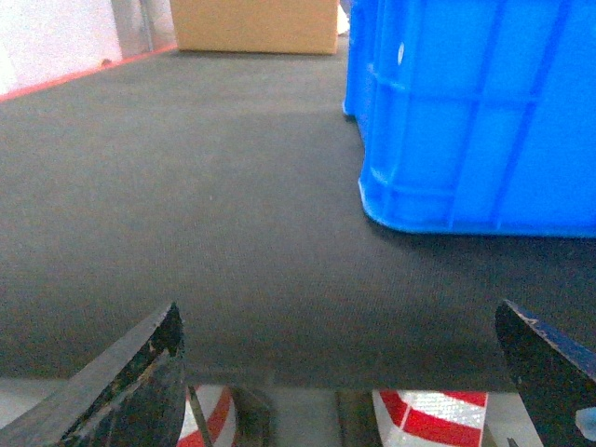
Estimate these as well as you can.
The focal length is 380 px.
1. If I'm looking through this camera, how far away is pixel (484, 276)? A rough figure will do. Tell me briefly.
Looks like 214 mm.
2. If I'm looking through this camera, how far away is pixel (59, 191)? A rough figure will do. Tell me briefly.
Looks like 318 mm.
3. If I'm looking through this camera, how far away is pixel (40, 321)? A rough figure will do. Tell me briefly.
Looks like 212 mm.
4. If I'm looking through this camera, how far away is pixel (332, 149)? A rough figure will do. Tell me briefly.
Looks like 390 mm.
